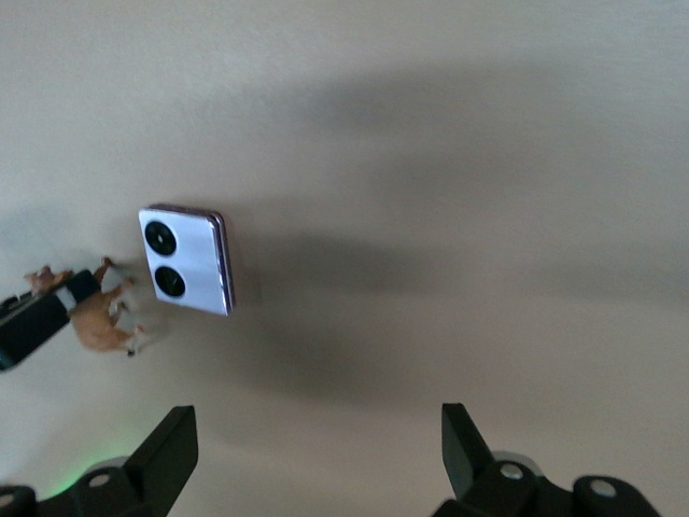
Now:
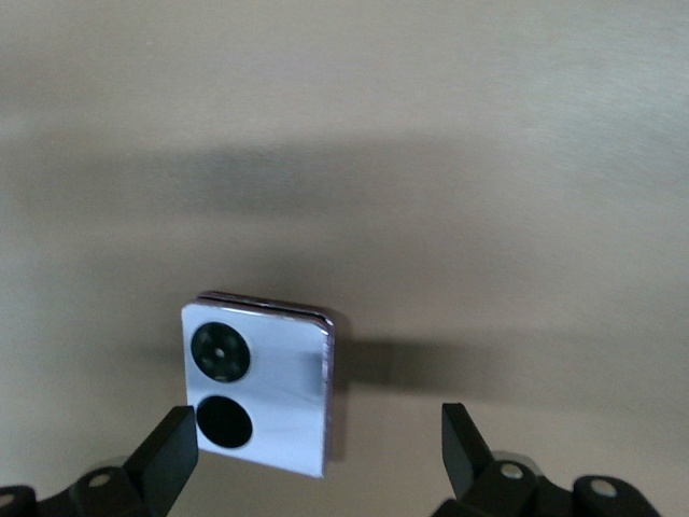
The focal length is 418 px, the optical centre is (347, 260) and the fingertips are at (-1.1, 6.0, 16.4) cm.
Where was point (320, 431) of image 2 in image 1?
[220, 286]
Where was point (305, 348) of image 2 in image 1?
[203, 236]
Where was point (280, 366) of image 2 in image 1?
[193, 246]
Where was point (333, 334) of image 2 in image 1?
[220, 228]
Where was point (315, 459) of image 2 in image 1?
[222, 303]
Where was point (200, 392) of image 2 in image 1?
[154, 263]
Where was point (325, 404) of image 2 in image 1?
[220, 269]
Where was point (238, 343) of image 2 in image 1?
[169, 233]
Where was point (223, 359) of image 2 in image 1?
[162, 242]
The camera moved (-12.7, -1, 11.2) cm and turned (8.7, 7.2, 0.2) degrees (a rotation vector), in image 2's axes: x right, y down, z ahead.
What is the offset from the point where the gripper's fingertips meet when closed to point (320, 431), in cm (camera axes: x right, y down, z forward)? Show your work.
Match in image 1: (220, 286)
Lens distortion: small
Without the rotation = (220, 286) rotated by (-8.7, -7.2, -0.2) degrees = (157, 354)
Shift in x = 157 - 320 = -163 px
Pixels from centre = 157 - 347 = -190 px
Depth = (focal length * move right - pixels from centre * move ahead) / shift = (418 * (-12.7) - (-190) * 11.2) / (-163) = (-5308.6 - (-2128)) / (-163) = -3180.6 / (-163) = 19.5 cm
Right of the camera = (x - centre x) * depth / focal length = (320 - 347) * 19.5 / 418 = -1.3 cm
Down from the camera = (y - centre y) * depth / focal length = (431 - 260) * 19.5 / 418 = 8.0 cm
Offset = (right, down, depth) - fingertips = (-1.3, 8.0, 19.5) - (-1.1, 6.0, 16.4) = (-0.2, 2.0, 3.1) cm
Between the fingers? no
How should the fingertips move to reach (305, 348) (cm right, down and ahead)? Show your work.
Match in image 1: (203, 236)
Lens distortion: small
Without the rotation = (203, 236) rotated by (-8.7, -7.2, -0.2) degrees = (141, 301)
Shift in x = 141 - 305 = -164 px
Pixels from centre = 141 - 347 = -206 px
Depth = (focal length * move right - pixels from centre * move ahead) / shift = (418 * (-12.7) - (-206) * 11.2) / (-164) = (-5308.6 - (-2307.2)) / (-164) = -3001.4 / (-164) = 18.3 cm
Right of the camera = (x - centre x) * depth / focal length = (305 - 347) * 18.3 / 418 = -1.8 cm
Down from the camera = (y - centre y) * depth / focal length = (348 - 260) * 18.3 / 418 = 3.9 cm
Offset = (right, down, depth) - fingertips = (-1.8, 3.9, 18.3) - (-1.1, 6.0, 16.4) = (-0.7, -2.1, 1.9) cm
Between the fingers? no
